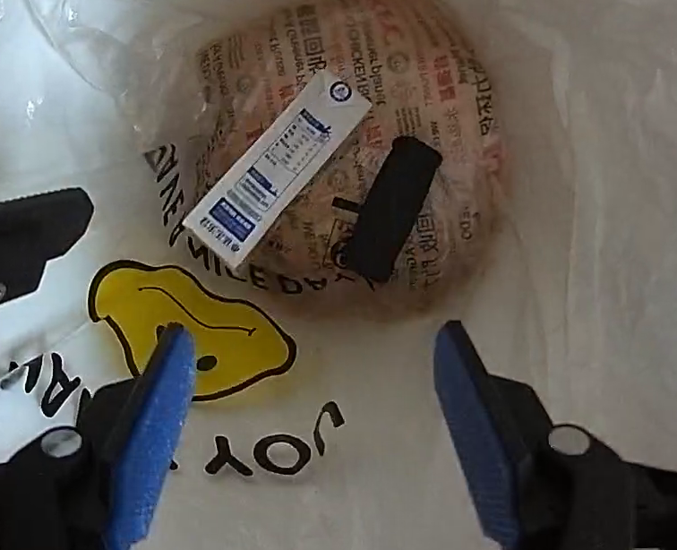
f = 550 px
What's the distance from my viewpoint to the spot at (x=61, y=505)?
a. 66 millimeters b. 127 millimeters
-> a
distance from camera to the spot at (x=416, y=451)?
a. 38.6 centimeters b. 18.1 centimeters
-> b
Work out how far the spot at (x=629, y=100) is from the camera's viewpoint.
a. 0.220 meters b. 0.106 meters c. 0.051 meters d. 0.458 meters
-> b
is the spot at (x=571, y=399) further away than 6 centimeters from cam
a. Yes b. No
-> a
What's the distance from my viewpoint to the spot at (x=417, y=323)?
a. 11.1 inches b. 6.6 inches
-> a
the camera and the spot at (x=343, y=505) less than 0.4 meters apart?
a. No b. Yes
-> b
